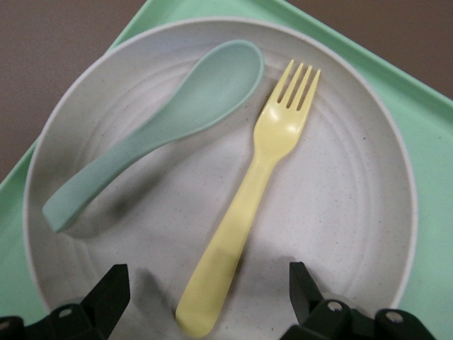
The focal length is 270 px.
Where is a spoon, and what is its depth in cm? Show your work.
Pixel: (225, 77)
Endpoints: (56, 232), (257, 48)
Span in pixels = sqrt((257 - 56)^2 + (232 - 48)^2) = 273 px
Real span: about 14.8 cm
Distance = focal length * real span / span in pixels = 270 * 14.8 / 273 = 14.6 cm
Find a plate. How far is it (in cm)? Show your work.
Pixel: (337, 212)
Endpoints: (27, 178), (413, 178)
Span in pixels = 413 - 27 = 386 px
Real span: about 20.7 cm
Distance = focal length * real span / span in pixels = 270 * 20.7 / 386 = 14.5 cm
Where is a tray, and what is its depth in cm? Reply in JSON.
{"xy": [420, 110], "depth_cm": 16.1}
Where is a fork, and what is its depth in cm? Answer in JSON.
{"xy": [280, 123], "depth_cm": 15.7}
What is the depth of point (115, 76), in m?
0.159
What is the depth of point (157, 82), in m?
0.166
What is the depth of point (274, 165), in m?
0.158
